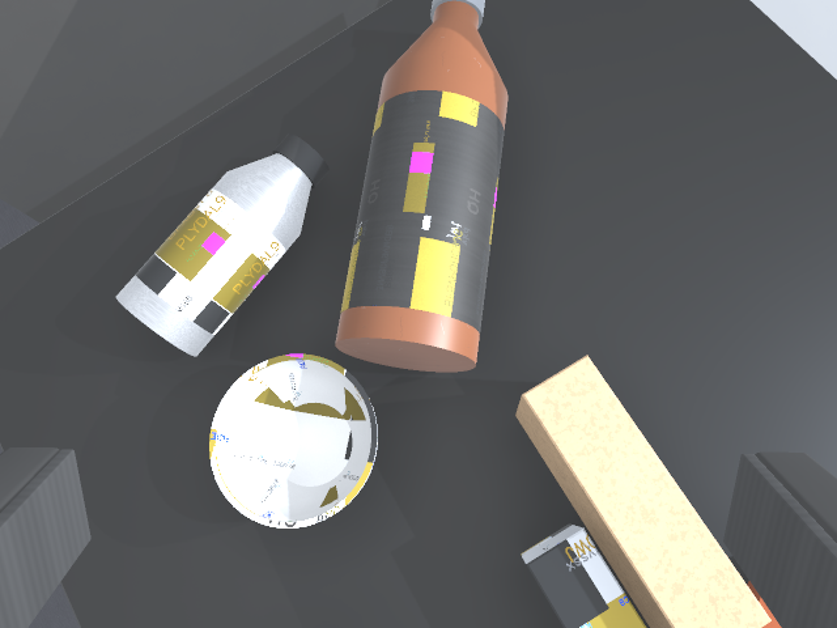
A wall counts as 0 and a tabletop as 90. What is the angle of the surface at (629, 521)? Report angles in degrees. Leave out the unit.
90
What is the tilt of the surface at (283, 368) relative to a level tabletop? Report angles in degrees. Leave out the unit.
76
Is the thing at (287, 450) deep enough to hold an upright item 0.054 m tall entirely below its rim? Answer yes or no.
No.
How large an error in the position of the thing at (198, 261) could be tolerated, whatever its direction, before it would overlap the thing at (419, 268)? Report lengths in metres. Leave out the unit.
0.026
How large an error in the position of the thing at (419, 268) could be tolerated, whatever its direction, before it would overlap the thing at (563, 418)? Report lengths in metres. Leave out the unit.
0.028
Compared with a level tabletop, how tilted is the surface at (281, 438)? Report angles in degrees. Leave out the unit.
0
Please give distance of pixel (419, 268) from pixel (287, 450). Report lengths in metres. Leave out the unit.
0.127
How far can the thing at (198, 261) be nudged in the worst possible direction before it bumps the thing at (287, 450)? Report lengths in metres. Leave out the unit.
0.036
